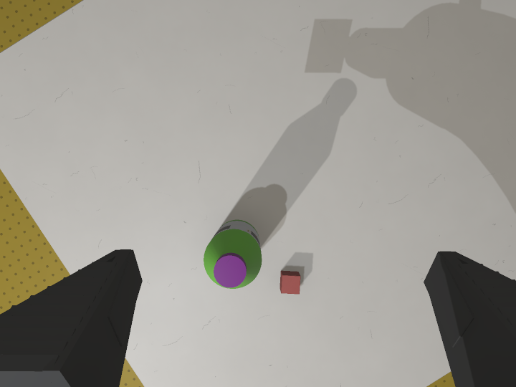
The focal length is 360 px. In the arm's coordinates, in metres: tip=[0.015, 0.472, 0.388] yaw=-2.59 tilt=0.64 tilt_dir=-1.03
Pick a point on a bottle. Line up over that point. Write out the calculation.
Bottle: pixel (233, 254)
Going straight down, the gripper lands at: (259, 201)
Offset right in the picture ≈ -0.028 m
Offset up in the picture ≈ -0.042 m
Picture right, in the arm's axes = (cos(yaw), sin(yaw)) = (cos(-2.59), sin(-2.59)) = (-0.852, -0.524)
Picture up, in the arm's axes = (-sin(yaw), cos(yaw)) = (0.524, -0.852)
Move = offset right × picture right + offset up × picture up = -0.028 × (-0.852, -0.524) + (-0.042) × (0.524, -0.852) = (0.002, 0.050) m
Goal = tip + move = (0.015, 0.472) + (0.002, 0.050) = (0.017, 0.522) m
Length of the move = √(0.002² + 0.050²) = 0.050 m
Lined up before the move (within 0.02 m)? 0.050 ≥ 0.02, so no
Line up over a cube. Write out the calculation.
Cube: pixel (289, 282)
Going straight down, the gripper lands at: (259, 201)
Offset right in the picture ≈ 0.039 m
Offset up in the picture ≈ -0.105 m
Picture right, in the arm's axes = (cos(yaw), sin(yaw)) = (cos(-2.59), sin(-2.59)) = (-0.852, -0.524)
Picture up, in the arm's axes = (-sin(yaw), cos(yaw)) = (0.524, -0.852)
Move = offset right × picture right + offset up × picture up = 0.039 × (-0.852, -0.524) + (-0.105) × (0.524, -0.852) = (-0.088, 0.069) m
Goal = tip + move = (0.015, 0.472) + (-0.088, 0.069) = (-0.073, 0.541) m
Length of the move = √((-0.088)² + 0.069²) = 0.112 m
Lined up before the move (within 0.02 m)? 0.112 ≥ 0.02, so no
